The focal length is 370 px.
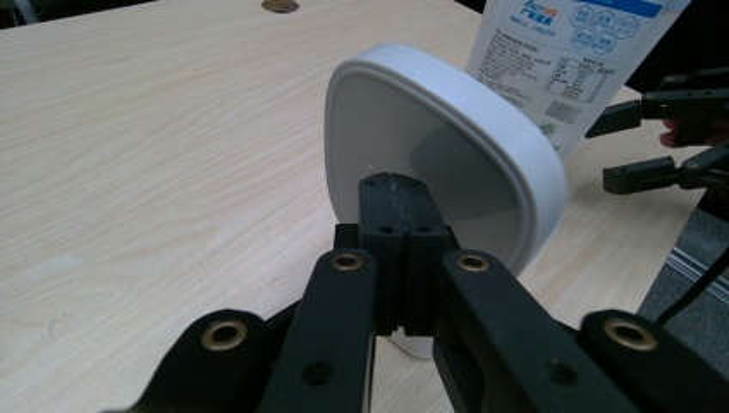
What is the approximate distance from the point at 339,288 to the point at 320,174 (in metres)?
0.247

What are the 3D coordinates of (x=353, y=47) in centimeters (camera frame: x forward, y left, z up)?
(45.5, 1.4, 19.5)

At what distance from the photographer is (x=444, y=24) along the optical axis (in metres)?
0.528

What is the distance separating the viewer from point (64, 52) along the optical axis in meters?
0.373

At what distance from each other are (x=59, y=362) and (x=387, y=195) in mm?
211

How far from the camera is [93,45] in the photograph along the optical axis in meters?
0.388

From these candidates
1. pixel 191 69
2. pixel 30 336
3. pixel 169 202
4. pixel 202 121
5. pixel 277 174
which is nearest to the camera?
pixel 30 336

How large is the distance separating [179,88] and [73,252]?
18.7cm

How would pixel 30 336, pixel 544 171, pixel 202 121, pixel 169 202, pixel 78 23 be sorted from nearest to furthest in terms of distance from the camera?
pixel 544 171
pixel 30 336
pixel 169 202
pixel 202 121
pixel 78 23

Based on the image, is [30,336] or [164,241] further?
[164,241]

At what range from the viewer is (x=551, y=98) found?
0.899ft

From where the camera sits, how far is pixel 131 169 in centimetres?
28.8

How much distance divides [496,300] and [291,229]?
0.721 feet

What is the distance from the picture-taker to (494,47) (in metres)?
0.266

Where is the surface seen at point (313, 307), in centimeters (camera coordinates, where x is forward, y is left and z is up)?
(6.4, 0.9, -1.7)

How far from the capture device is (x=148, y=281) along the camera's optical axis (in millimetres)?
233

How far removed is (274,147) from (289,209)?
0.070 meters

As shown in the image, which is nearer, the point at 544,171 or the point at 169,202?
the point at 544,171

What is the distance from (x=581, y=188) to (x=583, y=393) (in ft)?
1.128

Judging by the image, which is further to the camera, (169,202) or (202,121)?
(202,121)

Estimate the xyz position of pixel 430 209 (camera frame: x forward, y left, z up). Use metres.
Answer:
(0.098, -0.017, -0.001)

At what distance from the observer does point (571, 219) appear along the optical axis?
1.031 feet

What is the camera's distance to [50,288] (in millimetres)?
223
